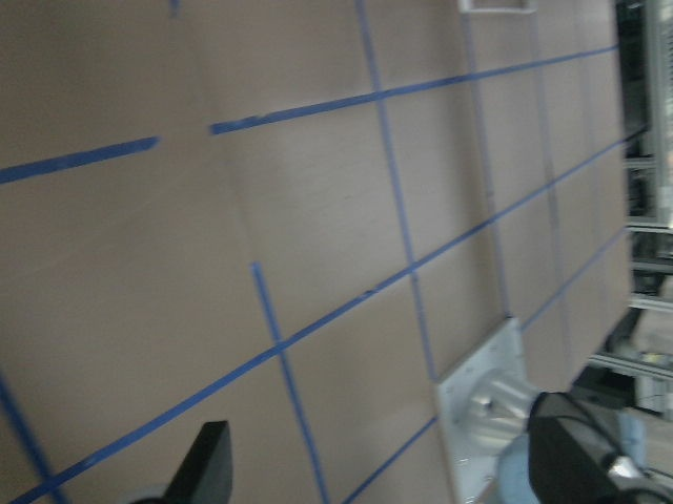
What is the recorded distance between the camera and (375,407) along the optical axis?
55.6 cm

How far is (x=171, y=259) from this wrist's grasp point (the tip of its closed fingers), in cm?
29.9

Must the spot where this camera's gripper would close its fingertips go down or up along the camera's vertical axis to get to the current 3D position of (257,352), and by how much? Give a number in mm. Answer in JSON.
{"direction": "down", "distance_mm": 37}

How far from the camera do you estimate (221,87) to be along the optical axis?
410 millimetres

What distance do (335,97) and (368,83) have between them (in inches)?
1.63

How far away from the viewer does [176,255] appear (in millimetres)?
412

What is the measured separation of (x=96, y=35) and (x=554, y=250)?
63.9cm

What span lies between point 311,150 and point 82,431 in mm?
311

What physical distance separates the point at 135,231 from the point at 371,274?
24.2cm

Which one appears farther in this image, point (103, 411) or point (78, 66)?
point (103, 411)

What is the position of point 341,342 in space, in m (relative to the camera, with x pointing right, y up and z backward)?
(0.002, -0.094, -0.516)

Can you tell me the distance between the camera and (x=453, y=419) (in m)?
0.633

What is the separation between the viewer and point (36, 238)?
35.7cm

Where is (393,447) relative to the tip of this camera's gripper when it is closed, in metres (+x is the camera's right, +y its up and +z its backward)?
(0.053, -0.174, -0.422)

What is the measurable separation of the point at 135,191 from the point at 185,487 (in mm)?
321

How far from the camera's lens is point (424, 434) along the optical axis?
0.611m

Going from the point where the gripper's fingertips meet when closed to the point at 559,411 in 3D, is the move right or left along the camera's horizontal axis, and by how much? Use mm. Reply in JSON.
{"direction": "right", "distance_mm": 215}

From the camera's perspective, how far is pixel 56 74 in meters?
0.348

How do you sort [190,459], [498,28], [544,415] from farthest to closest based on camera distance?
[498,28] > [544,415] > [190,459]

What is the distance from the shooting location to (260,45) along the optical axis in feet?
1.387

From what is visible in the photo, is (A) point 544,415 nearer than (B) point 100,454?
No

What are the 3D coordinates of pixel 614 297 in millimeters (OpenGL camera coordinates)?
(487, -78, -863)

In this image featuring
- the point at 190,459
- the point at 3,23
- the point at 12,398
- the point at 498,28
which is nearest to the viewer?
the point at 190,459

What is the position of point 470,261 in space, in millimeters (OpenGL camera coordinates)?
(163, -10, -606)

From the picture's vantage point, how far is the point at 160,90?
386 mm

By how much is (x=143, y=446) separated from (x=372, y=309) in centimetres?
25.7

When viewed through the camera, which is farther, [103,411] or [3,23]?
[103,411]
